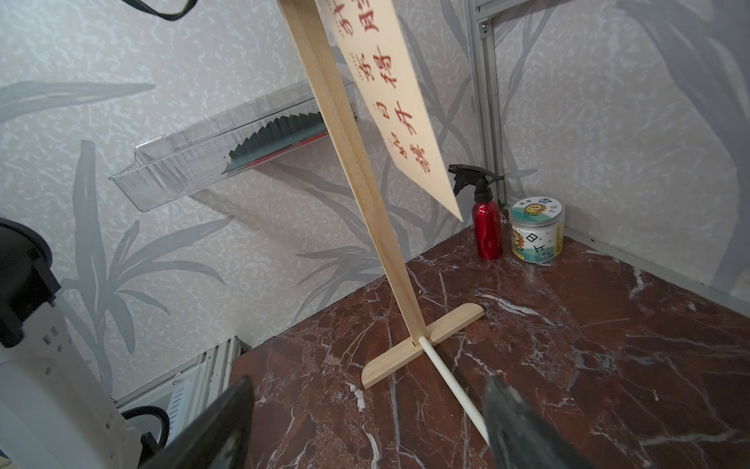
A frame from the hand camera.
real length of the jar near (535, 213) in centimeters? Return JSON.
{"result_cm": 11.1}
Seen from the camera, which is farther off, the white dowel near (465, 401) or the red spray bottle near (470, 174)? Return JSON.
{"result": "red spray bottle"}
What's the straight distance from the red spray bottle near (470, 174) over to the white dowel near (465, 401) in centimeters? Return JSON.
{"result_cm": 33.1}
